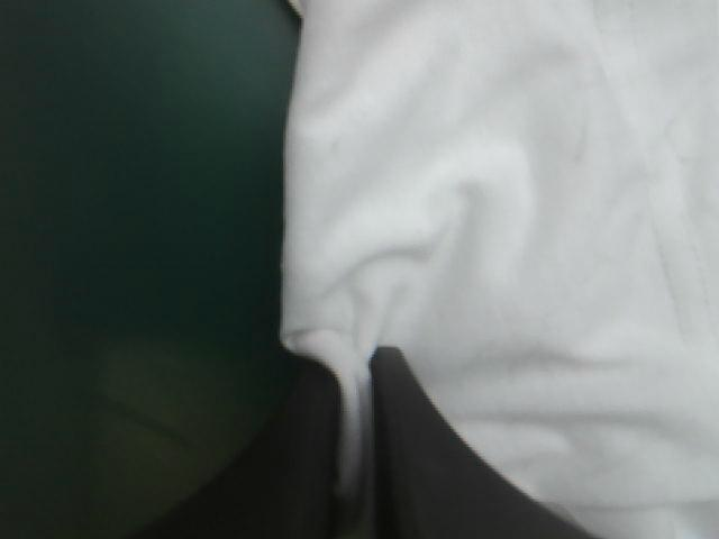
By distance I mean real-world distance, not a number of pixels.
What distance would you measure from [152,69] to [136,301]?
0.048 metres

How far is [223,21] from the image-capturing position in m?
0.111

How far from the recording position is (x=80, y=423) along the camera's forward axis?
121 mm

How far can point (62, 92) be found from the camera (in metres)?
0.110

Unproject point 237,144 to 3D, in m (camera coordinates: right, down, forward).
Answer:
(-0.024, -0.020, 0.115)

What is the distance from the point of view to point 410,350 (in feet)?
0.395

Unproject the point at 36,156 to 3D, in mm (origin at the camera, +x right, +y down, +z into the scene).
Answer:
(-62, -17, 110)

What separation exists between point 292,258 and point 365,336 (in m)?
0.023

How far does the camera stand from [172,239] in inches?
4.53

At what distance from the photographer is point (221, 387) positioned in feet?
0.404

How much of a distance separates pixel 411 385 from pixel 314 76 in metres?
0.062

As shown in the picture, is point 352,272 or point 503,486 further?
point 352,272

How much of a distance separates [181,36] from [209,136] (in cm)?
2.0

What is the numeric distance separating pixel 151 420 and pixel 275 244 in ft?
0.157

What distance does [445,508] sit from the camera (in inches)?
2.52

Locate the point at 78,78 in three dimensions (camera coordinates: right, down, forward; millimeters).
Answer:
(-54, -32, 110)

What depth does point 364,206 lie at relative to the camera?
0.368 ft

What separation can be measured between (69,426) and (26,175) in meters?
0.054

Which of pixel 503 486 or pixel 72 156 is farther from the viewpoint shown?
pixel 72 156

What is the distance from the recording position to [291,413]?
0.088 meters
